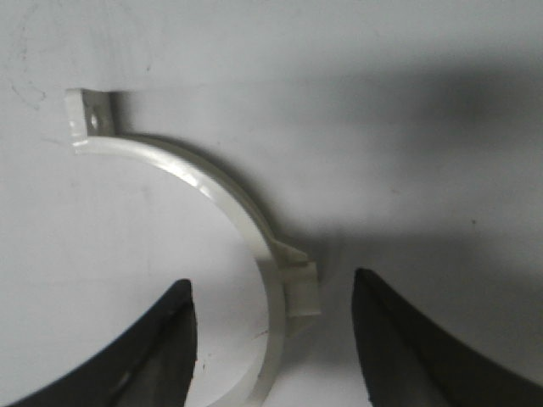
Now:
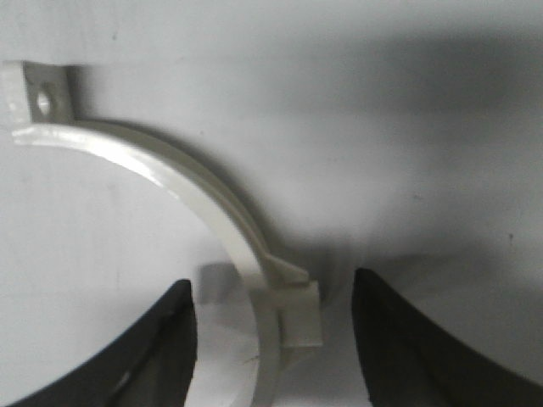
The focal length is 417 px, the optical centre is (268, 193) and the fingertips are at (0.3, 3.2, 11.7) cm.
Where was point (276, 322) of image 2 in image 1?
[283, 296]
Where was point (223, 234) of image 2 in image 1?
[240, 225]
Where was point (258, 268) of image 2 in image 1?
[268, 253]
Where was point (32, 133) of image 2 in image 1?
[88, 144]
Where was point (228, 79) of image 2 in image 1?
[240, 99]
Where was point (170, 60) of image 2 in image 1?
[192, 86]
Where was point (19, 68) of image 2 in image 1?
[79, 94]
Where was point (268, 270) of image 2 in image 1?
[275, 253]
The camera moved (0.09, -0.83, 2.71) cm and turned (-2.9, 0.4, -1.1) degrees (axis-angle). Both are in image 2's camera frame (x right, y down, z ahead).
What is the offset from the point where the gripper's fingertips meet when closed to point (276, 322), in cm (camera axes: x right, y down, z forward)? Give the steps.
Same point in image 1: (283, 296)
Lens distortion: small
With the camera's turn undone = (283, 296) rotated by (2.9, -0.4, 1.1) degrees = (278, 274)
Parallax in y = 274 − 322 = -48 px
Pixels from centre = 274 − 193 = 81 px
Depth = (focal length × move down − pixels from centre × move ahead) / parallax = (417 × (-0.83) − 81 × 2.71) / (-48) = (-346.11 − 219.51) / (-48) = -565.62 / (-48) = 11.8 cm
Right of the camera = (x − centre x) × depth / focal length = (276 − 268) × 11.8 / 417 = 0.2 cm
Down from the camera = (y − centre y) × depth / focal length = (322 − 193) × 11.8 / 417 = 3.7 cm
From the fingertips = (right, down, depth) − fingertips = (0.2, 3.7, 11.8) − (0.3, 3.2, 11.7) = (-0.1, 0.5, 0.1) cm
If I closed now, would that point be between the fingertips? yes
